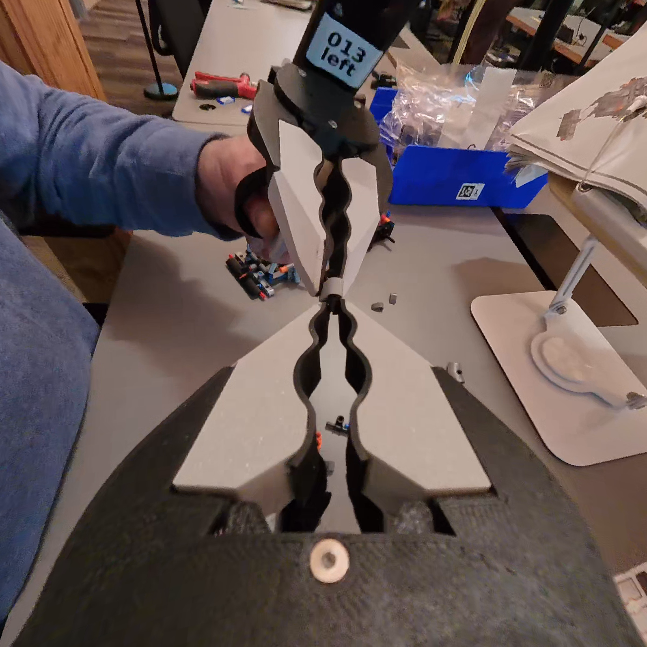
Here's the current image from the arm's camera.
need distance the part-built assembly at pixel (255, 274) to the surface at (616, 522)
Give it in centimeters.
~45.4 cm
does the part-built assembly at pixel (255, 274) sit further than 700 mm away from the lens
no
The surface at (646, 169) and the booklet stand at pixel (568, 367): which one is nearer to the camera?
the surface at (646, 169)
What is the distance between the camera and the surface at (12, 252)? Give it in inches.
~10.2 in
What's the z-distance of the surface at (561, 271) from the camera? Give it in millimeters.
~501 mm
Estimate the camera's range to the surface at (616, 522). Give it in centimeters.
~28.8 cm
